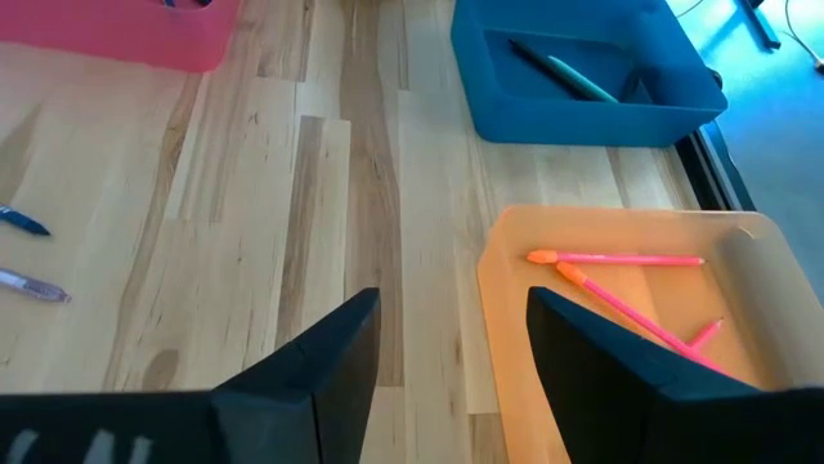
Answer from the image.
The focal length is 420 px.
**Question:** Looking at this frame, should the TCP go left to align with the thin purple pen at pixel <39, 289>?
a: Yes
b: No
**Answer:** a

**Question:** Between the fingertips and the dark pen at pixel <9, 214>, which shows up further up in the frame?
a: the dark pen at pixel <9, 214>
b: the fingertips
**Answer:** a

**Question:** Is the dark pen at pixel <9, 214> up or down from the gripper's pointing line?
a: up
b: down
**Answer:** b

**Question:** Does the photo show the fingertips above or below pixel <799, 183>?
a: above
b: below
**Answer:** b

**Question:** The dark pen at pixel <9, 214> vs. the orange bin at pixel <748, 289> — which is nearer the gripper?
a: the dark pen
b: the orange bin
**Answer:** a

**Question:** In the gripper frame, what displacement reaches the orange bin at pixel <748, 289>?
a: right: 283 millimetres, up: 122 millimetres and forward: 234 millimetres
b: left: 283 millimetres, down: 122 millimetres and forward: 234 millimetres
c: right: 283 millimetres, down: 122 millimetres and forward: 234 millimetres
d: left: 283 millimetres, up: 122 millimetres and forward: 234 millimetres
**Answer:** c

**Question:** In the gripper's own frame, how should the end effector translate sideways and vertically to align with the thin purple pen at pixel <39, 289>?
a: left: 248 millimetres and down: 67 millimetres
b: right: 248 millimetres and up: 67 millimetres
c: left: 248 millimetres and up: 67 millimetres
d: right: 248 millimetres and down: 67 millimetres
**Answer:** a

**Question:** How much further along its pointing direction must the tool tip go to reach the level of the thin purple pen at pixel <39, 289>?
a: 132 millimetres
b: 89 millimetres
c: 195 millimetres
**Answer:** a

